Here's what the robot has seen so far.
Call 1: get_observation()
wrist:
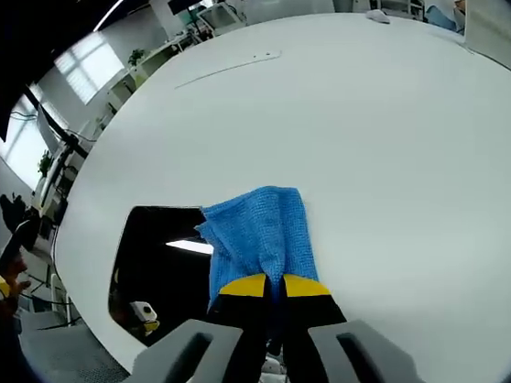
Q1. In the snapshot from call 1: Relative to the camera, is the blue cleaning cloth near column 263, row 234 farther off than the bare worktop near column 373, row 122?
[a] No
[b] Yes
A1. a

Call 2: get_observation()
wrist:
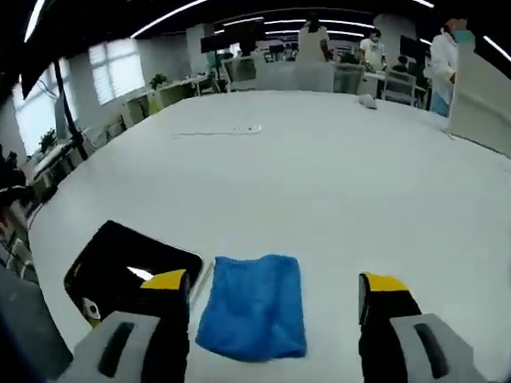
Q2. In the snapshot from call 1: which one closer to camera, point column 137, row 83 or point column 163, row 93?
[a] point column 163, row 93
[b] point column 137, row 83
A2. a

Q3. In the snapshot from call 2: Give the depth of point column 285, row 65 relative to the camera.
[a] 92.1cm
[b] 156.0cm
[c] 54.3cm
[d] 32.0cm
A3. a

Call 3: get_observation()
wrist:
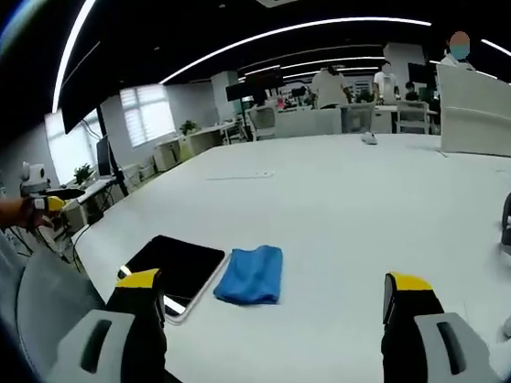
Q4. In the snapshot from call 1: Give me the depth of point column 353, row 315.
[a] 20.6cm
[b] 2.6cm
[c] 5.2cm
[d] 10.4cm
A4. d

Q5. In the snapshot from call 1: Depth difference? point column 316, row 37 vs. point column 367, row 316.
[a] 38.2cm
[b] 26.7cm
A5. b

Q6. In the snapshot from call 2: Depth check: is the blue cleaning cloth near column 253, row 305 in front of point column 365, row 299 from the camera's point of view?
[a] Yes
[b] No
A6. b

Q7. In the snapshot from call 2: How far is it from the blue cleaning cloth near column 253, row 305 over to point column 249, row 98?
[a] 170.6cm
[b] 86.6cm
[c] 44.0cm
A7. b

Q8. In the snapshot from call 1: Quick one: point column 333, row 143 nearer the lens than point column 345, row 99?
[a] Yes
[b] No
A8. a

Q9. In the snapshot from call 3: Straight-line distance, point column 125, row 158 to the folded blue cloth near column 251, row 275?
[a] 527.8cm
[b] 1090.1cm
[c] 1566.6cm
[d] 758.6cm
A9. a

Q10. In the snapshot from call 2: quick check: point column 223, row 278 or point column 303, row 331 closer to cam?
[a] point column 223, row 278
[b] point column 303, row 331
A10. b

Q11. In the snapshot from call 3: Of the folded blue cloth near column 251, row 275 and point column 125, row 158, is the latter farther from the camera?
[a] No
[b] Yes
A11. b

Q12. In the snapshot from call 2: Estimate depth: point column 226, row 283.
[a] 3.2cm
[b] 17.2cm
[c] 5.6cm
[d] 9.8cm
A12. b

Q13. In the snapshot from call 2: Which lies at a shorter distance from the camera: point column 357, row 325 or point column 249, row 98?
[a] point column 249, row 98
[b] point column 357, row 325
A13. b

